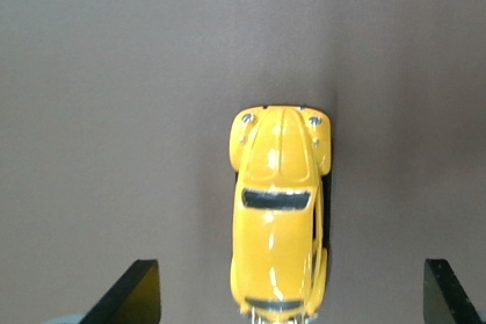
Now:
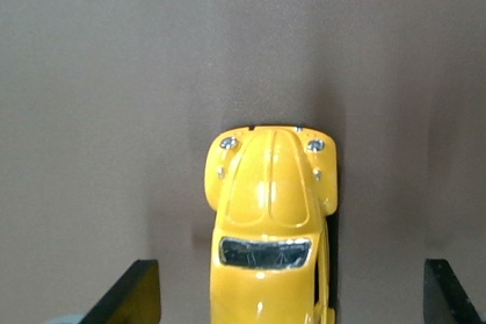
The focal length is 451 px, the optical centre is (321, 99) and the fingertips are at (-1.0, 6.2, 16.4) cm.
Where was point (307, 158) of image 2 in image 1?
[308, 130]
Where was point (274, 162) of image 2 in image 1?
[283, 133]
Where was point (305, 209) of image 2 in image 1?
[306, 168]
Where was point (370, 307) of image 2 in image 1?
[356, 249]
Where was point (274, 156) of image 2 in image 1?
[283, 128]
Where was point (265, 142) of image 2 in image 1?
[276, 118]
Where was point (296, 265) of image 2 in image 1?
[299, 208]
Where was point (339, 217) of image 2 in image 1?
[332, 179]
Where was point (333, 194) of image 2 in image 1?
[327, 158]
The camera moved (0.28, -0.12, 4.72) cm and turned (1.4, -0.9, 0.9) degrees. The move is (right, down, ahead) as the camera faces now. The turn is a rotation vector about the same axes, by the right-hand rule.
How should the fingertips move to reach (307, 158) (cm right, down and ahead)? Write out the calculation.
Match in image 1: (308, 130)
Lens distortion: small
Without the rotation = (308, 130) rotated by (-1.4, 0.9, -0.9) degrees = (316, 141)
Parallax in y = 141 - 158 = -17 px
Pixels from centre = 141 - 99 = 42 px
Depth = (focal length * move down - pixels from centre * move ahead) / parallax = (451 * (-0.12) - 42 * 4.72) / (-17) = (-54.12 - 198.24) / (-17) = -252.36 / (-17) = 14.8 cm
Right of the camera = (x - centre x) * depth / focal length = (307 - 321) * 14.8 / 451 = -0.5 cm
Down from the camera = (y - centre y) * depth / focal length = (158 - 99) * 14.8 / 451 = 1.9 cm
Offset = (right, down, depth) - fingertips = (-0.5, 1.9, 14.8) - (-1.0, 6.2, 16.4) = (0.5, -4.3, -1.6) cm
Is that point where the fingertips would close? no
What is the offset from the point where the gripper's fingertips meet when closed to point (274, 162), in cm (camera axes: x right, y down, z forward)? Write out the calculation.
Match in image 1: (283, 133)
Lens distortion: small
Without the rotation = (283, 133) rotated by (-1.4, 0.9, -0.9) degrees = (291, 145)
Parallax in x = 291 - 274 = 17 px
Pixels from centre = 291 - 321 = -30 px
Depth = (focal length * move right - pixels from centre * move ahead) / parallax = (451 * 0.28 - (-30) * 4.72) / 17 = (126.28 - (-141.6)) / 17 = 267.88 / 17 = 15.8 cm
Right of the camera = (x - centre x) * depth / focal length = (274 - 321) * 15.8 / 451 = -1.6 cm
Down from the camera = (y - centre y) * depth / focal length = (162 - 99) * 15.8 / 451 = 2.2 cm
Offset = (right, down, depth) - fingertips = (-1.6, 2.2, 15.8) - (-1.0, 6.2, 16.4) = (-0.6, -4.0, -0.6) cm
Is that point where the fingertips would close? no
